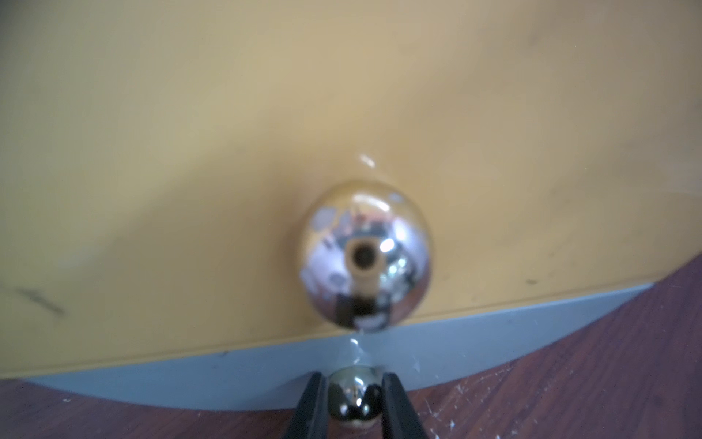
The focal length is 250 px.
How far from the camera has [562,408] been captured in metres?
0.140

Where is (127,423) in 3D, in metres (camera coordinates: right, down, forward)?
(-0.130, 0.102, 0.141)

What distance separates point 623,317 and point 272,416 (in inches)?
9.65

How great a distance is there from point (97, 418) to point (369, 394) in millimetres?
172

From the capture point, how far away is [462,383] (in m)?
0.150

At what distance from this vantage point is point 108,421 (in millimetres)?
142

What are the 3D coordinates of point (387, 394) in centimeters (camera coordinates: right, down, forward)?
(1.2, 4.9, 8.0)

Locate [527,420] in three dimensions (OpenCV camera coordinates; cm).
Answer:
(9.9, 9.7, 13.7)

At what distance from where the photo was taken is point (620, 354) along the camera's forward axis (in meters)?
0.159

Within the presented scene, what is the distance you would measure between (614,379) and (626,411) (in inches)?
0.64

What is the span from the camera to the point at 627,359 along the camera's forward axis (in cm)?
15.6

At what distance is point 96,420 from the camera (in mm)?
143

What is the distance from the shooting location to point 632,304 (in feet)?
0.595

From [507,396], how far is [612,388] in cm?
6.4

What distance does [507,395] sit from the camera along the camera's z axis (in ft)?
0.477

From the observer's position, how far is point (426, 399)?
14.4cm
